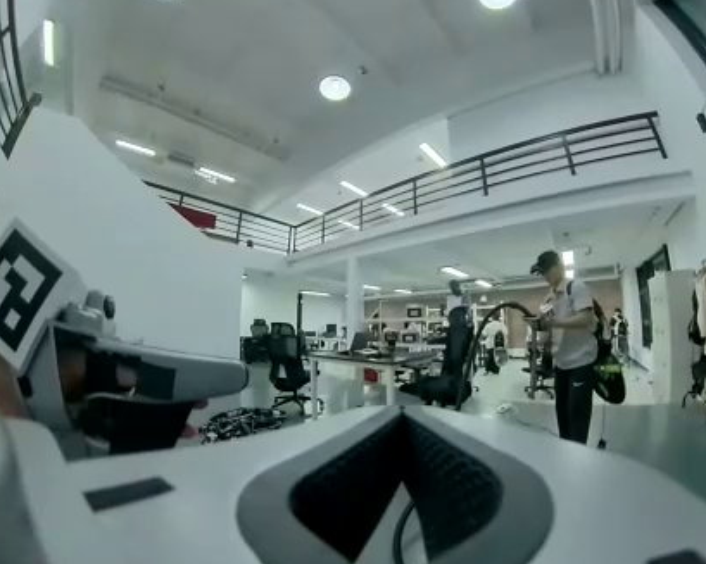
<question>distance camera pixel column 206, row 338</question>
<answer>around 379.0 centimeters</answer>
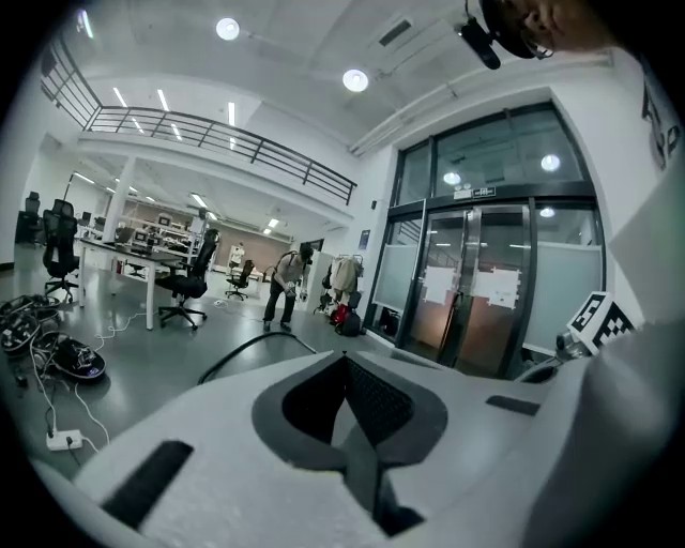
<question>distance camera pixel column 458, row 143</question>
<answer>around 226.4 centimeters</answer>
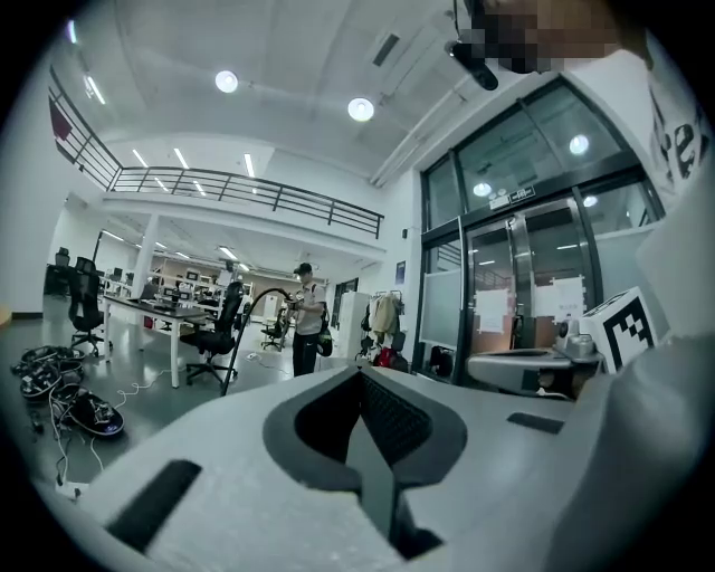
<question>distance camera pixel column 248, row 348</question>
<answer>around 350.7 centimeters</answer>
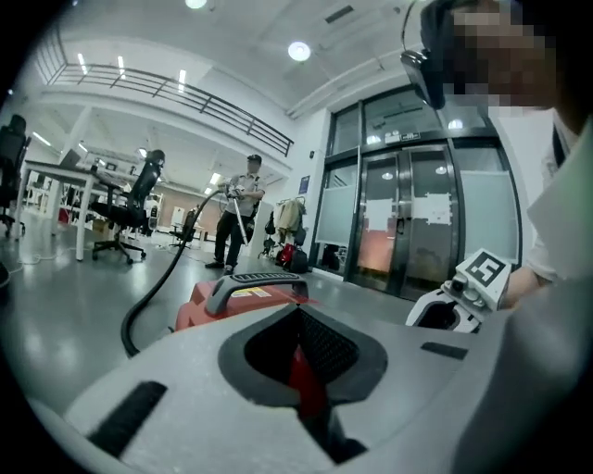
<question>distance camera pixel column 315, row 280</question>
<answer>around 210.0 centimeters</answer>
